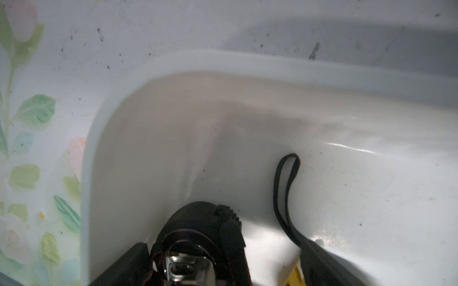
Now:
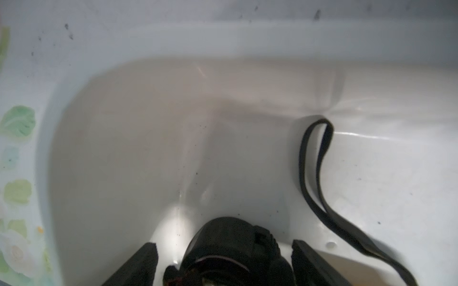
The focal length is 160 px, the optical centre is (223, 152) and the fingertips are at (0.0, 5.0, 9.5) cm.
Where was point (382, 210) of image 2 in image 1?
[363, 214]
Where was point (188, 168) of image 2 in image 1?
[196, 164]
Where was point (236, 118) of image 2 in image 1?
[244, 124]
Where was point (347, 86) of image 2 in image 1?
[335, 107]
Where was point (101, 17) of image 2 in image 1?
[132, 27]
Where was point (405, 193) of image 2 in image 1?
[383, 200]
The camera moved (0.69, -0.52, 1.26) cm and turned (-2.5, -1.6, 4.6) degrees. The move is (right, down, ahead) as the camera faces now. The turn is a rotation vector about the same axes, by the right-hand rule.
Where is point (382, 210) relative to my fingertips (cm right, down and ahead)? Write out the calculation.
In image 1: (363, 214)
Lens distortion: small, but non-square pixels can throw off triangulation
Depth ≈ 8.7 cm
Right of the camera ≈ 8.6 cm
Down from the camera ≈ 2.9 cm
Offset = (right, down, depth) - fingertips = (8.6, 2.9, 8.7) - (0.0, 5.0, 9.5) = (8.6, -2.1, -0.8) cm
If I closed now, would that point be between the fingertips? no
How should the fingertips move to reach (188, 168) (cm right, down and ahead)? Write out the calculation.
In image 1: (196, 164)
Lens distortion: small
With the camera's turn undone = (196, 164) rotated by (2.5, 1.6, -4.6) degrees = (201, 159)
Shift in x = 201 - 188 = 13 px
Pixels from centre = 201 - 223 = -22 px
Depth = (focal length · move right - pixels from centre · move ahead) / shift = (160 · 0.69 - (-22) · 1.26) / 13 = (110.4 - (-27.72)) / 13 = 138.12 / 13 = 10.6 cm
Right of the camera = (x - centre x) · depth / focal length = (188 - 223) · 10.6 / 160 = -2.3 cm
Down from the camera = (y - centre y) · depth / focal length = (168 - 152) · 10.6 / 160 = 1.1 cm
Offset = (right, down, depth) - fingertips = (-2.3, 1.1, 10.6) - (0.0, 5.0, 9.5) = (-2.3, -3.9, 1.1) cm
If I closed now, would that point be between the fingertips? no
